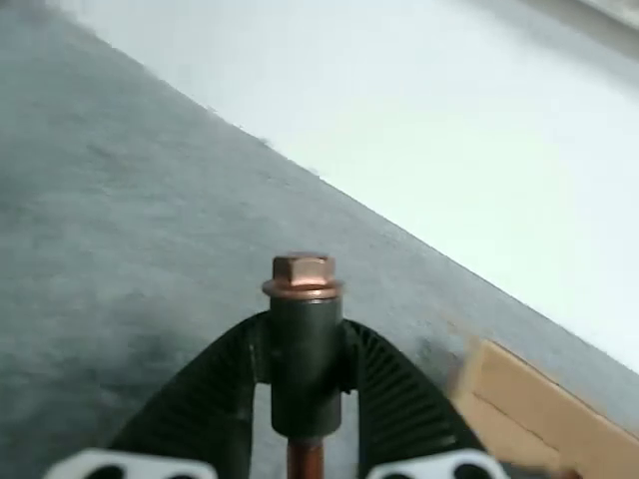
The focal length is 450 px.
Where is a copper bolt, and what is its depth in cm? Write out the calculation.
Pixel: (303, 274)
Opposite edges: (302, 253), (302, 299)
Size in pixels = 299 - 253 = 46 px
Physical size ≈ 1.2 cm
Distance from the camera = focal length * physical size / size in pixels = 450 * 1.2 / 46 = 11.7 cm
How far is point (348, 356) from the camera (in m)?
0.117
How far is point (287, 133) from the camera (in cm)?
46.5
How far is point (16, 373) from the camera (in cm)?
18.9
